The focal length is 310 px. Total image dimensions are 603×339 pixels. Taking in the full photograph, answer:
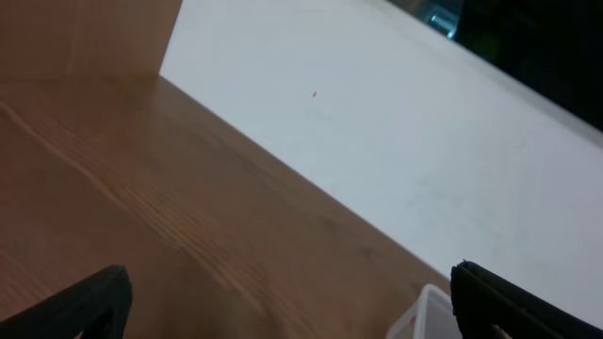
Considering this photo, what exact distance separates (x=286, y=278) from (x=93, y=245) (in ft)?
0.778

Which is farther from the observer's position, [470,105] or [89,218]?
[470,105]

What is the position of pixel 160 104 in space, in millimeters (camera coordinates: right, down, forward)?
(-295, -136, 627)

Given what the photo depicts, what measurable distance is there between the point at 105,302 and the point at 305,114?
595mm

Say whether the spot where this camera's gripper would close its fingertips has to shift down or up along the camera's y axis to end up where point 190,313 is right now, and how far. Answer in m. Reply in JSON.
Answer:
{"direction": "down", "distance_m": 0.118}

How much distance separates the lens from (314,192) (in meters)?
0.658

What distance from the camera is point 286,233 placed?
50.6 centimetres

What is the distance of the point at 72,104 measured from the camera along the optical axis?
490mm

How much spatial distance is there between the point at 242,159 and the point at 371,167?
0.865 feet

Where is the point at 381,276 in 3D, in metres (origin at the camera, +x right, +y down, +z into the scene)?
(0.138, 0.189, 0.542)

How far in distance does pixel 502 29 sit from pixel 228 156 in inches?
21.02

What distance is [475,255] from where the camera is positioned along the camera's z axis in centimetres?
61.6

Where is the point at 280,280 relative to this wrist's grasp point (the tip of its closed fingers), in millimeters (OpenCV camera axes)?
(-31, 118, 325)

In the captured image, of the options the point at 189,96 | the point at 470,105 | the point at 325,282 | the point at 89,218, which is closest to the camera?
the point at 89,218

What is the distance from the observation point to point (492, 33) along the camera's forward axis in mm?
515

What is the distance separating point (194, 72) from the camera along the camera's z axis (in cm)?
70.4

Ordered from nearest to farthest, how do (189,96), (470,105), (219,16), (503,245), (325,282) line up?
1. (325,282)
2. (470,105)
3. (503,245)
4. (219,16)
5. (189,96)

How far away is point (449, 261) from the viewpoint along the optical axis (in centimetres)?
63.9

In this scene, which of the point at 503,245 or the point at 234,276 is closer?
the point at 234,276

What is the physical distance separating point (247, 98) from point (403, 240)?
1.516ft

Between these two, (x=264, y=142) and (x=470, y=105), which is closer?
(x=470, y=105)

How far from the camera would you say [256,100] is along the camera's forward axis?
0.673 metres

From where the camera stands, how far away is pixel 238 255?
1.367ft

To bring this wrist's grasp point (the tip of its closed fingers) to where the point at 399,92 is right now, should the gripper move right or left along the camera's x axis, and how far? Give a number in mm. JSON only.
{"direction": "right", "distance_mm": 179}

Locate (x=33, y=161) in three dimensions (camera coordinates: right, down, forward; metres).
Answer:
(-0.331, -0.011, 0.371)

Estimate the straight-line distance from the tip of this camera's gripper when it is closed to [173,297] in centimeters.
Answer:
28.8

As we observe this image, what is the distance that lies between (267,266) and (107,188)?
9.20 inches
